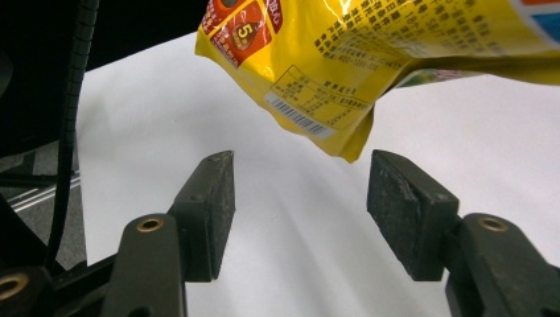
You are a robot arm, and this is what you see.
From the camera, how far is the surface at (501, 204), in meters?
0.174 m
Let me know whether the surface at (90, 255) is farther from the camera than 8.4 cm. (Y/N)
Y
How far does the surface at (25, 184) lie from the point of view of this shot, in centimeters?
103.1 cm
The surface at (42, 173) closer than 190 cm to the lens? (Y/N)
Y
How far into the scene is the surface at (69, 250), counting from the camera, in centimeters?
88.8 cm
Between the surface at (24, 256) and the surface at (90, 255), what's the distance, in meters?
0.192 m
